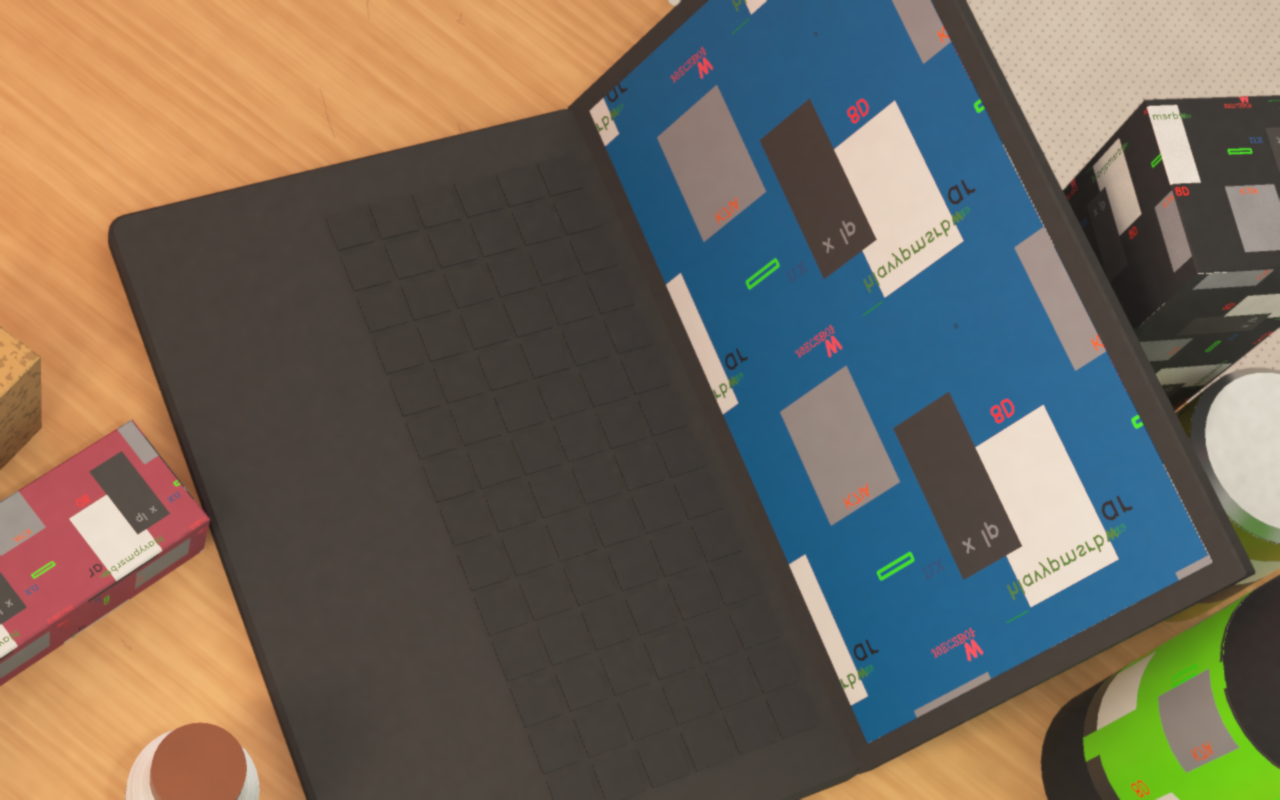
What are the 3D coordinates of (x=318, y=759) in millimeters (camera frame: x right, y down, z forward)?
(-118, 132, 771)

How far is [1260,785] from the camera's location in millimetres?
730

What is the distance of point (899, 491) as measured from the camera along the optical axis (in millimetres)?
798

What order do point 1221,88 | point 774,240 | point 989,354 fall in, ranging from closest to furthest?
point 989,354
point 774,240
point 1221,88

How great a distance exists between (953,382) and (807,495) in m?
0.085

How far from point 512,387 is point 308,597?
4.79 inches

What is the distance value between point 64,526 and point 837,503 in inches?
11.47

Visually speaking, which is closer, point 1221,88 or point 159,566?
point 159,566

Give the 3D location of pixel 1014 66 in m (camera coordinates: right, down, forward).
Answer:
(0.383, -0.341, 2.148)

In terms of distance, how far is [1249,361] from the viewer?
2078 mm

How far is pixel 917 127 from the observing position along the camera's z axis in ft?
2.557

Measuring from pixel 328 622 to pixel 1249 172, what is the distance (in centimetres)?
37.5

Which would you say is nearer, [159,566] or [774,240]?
[159,566]

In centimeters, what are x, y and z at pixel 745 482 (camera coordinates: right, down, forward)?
(4.3, 3.4, 85.3)

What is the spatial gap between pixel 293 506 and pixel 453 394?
8.0 cm

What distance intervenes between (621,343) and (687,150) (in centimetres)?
8.4

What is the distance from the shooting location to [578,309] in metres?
0.869

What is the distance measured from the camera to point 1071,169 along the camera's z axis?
211.5cm

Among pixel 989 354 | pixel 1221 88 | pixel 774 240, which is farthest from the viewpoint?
pixel 1221 88

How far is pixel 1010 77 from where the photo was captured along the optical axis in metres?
2.141

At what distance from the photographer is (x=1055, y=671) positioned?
0.756 m

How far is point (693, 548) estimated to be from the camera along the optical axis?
2.756 ft

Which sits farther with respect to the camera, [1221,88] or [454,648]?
[1221,88]
